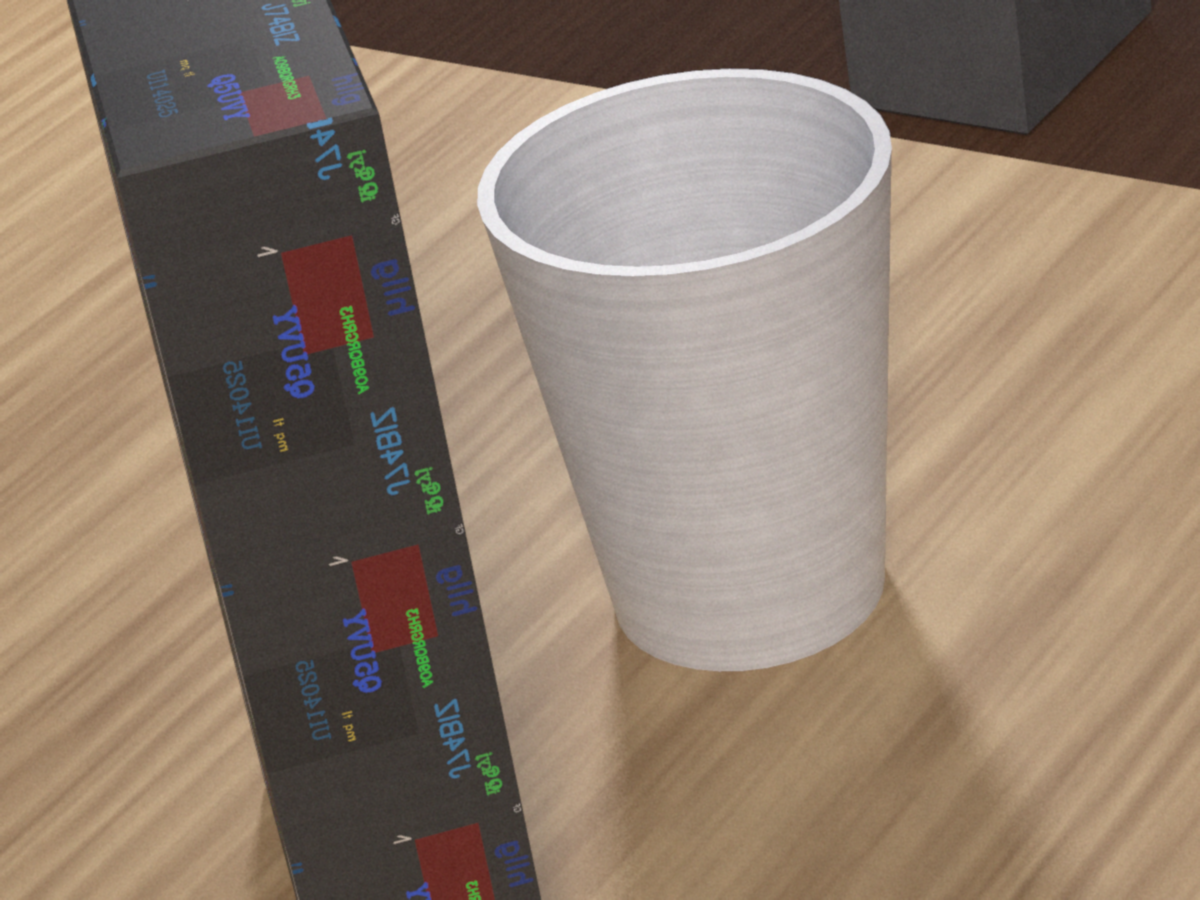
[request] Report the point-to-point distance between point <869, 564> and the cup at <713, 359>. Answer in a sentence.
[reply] Measured in 3D, the distance from point <869, 564> to the cup at <713, 359> is 70 mm.
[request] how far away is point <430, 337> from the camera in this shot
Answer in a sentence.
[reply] Looking through the camera, point <430, 337> is about 813 mm away.
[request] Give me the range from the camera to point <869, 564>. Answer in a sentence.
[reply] The distance from the camera to point <869, 564> is 692 mm.
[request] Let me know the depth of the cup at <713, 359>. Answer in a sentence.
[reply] The camera is separated from the cup at <713, 359> by 642 mm.
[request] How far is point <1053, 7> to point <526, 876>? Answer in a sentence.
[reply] The direct distance between point <1053, 7> and point <526, 876> works out to 1703 mm.
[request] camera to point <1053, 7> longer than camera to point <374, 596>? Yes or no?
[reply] yes
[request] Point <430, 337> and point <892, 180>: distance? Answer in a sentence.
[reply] Point <892, 180> lies at a distance from point <430, 337> of about 115 mm.
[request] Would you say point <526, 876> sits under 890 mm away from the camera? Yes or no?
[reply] yes
